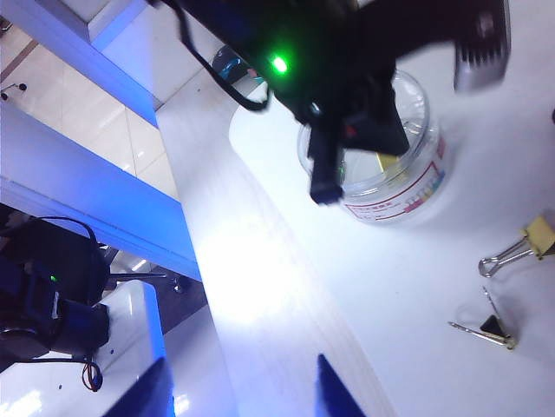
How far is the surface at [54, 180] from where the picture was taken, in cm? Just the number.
67.1
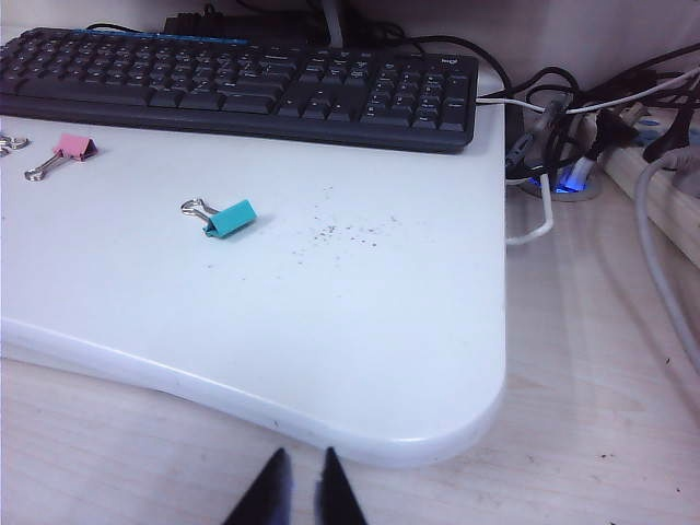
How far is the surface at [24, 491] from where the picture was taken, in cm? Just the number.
21.8
